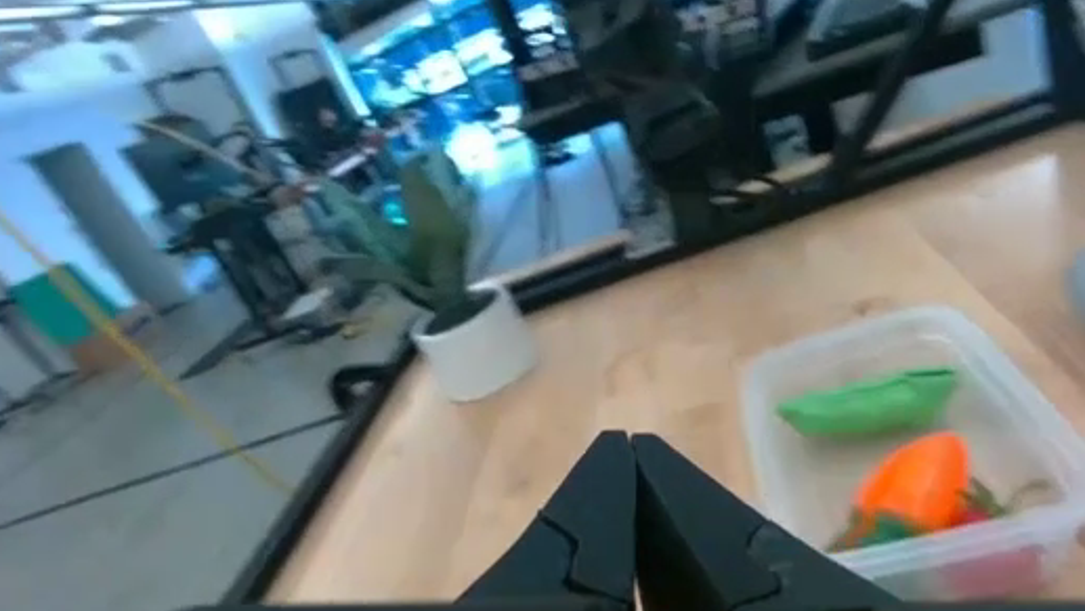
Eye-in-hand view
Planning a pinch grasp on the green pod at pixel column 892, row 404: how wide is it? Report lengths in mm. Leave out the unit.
28
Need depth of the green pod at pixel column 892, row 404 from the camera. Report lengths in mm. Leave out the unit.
363
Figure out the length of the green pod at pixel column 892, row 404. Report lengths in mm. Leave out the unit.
87
